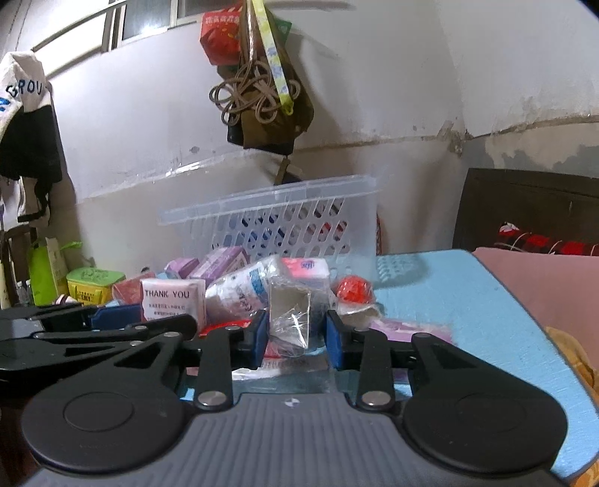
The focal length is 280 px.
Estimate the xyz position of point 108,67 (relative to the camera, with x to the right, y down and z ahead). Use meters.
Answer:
(-0.846, -0.829, 0.833)

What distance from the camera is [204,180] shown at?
3.325 ft

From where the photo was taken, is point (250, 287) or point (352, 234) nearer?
point (250, 287)

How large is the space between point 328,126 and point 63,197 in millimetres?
1238

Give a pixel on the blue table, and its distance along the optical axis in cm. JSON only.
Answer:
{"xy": [468, 300], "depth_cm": 24.7}

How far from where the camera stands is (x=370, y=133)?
1.034 metres

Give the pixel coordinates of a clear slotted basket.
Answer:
(285, 221)

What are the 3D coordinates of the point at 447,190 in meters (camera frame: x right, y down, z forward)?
(0.683, -0.277, 1.113)

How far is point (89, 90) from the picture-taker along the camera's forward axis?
0.845 meters

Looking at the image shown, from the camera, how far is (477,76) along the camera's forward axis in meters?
0.839

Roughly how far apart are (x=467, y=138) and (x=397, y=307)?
3.934 ft

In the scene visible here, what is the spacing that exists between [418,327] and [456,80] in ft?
4.507

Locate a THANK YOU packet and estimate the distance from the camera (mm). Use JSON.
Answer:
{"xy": [173, 302], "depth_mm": 183}

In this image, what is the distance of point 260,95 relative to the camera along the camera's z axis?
746 millimetres

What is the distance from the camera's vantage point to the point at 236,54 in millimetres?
770

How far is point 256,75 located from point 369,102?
0.503 metres

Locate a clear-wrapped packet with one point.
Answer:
(290,318)

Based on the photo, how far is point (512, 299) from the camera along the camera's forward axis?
22.4 centimetres

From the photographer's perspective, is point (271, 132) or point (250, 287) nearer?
point (250, 287)

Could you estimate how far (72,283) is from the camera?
882mm

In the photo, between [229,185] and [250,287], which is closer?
[250,287]
